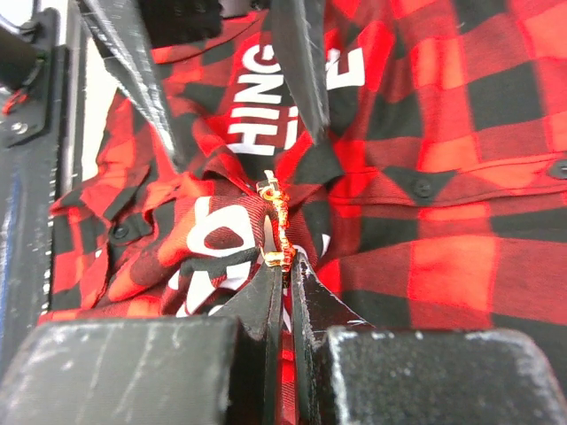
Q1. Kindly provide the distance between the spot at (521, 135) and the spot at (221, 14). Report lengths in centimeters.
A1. Best guess: 18.7 cm.

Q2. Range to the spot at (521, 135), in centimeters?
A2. About 21.0 cm.

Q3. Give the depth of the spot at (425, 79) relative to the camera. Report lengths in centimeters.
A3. 23.6 cm, roughly.

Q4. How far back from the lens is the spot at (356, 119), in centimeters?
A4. It's 23.5 cm away.

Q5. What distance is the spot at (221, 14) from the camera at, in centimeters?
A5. 17.2 cm from the camera.

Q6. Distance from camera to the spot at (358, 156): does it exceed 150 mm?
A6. Yes

